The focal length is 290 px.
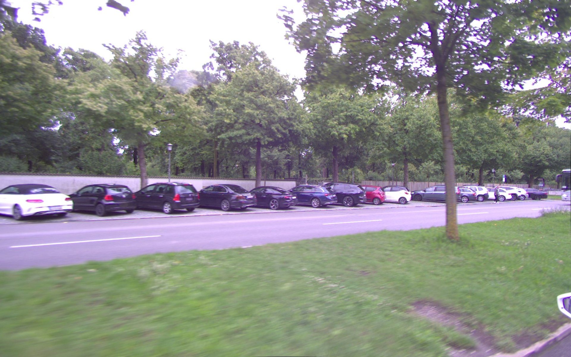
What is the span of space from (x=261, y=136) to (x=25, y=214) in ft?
40.2

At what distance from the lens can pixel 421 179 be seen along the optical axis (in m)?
51.6

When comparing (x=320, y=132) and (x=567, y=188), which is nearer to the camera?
(x=320, y=132)

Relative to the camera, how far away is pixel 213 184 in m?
31.6

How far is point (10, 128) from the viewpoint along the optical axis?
16.0 m

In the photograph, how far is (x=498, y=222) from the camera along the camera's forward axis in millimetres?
9956

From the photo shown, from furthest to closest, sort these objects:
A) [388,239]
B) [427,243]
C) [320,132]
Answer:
[320,132]
[388,239]
[427,243]

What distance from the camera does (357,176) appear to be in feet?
143

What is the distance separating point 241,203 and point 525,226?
12.5m

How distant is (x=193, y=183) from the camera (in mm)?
30526

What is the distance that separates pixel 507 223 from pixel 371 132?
17479mm

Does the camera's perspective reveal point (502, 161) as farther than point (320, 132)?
Yes

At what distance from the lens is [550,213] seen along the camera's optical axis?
43.1 ft

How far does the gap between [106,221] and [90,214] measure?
113 inches

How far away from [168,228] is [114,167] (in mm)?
21978

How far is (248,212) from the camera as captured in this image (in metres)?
15.5

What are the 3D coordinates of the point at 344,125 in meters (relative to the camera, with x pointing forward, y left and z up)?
(22.33, -4.35, 4.07)

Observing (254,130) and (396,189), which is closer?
(254,130)

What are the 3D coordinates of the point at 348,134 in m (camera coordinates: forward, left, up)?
(24.89, -5.15, 3.72)

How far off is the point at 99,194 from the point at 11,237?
585 cm

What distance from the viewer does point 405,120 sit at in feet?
97.0

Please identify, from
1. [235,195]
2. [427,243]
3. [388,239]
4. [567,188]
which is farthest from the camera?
[567,188]

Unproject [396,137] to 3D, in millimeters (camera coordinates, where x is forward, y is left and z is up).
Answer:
(30051, -11174, 4262)
